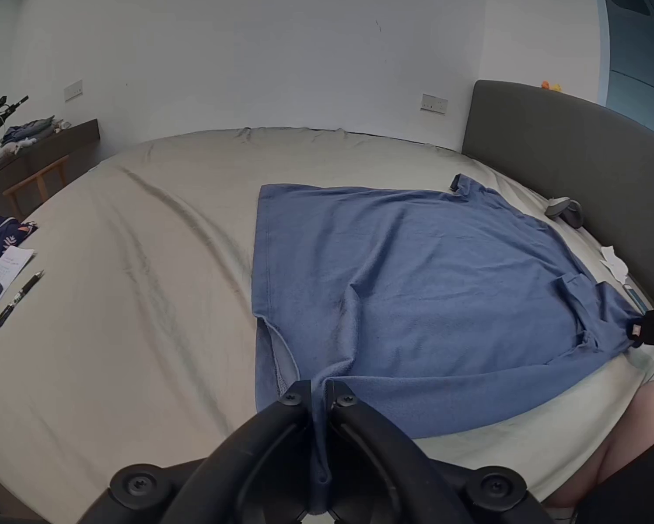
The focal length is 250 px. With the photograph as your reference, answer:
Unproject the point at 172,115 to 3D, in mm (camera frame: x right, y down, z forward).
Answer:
(-819, -800, 1025)

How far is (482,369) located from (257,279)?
253mm

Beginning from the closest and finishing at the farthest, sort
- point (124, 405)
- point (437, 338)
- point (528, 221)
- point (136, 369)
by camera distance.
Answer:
point (124, 405)
point (136, 369)
point (437, 338)
point (528, 221)

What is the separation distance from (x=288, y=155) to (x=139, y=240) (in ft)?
1.731

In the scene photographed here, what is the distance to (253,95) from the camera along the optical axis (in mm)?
1062

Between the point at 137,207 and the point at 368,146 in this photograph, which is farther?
the point at 368,146

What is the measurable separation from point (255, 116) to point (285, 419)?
1.383 m

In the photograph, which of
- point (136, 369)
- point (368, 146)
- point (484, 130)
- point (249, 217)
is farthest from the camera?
point (484, 130)

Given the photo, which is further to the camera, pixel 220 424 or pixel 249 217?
pixel 249 217

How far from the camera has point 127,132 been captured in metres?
0.999

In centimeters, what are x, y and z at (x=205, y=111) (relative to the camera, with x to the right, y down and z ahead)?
(-62.7, -79.8, 105.9)

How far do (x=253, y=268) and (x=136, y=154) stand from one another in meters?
1.051

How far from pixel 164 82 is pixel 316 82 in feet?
2.643

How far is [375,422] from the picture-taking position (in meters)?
0.071

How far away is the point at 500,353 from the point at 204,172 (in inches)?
27.51

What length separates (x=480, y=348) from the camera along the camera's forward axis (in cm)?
21.4

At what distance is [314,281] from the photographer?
0.904 ft

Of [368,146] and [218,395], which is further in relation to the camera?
[368,146]

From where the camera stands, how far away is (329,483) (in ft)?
0.241

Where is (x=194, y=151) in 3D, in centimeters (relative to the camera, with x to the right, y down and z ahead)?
(-48.0, -41.3, 77.8)

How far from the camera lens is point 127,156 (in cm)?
80.9

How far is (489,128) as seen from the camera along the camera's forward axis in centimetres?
105.0

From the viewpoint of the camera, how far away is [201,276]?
26.9 cm
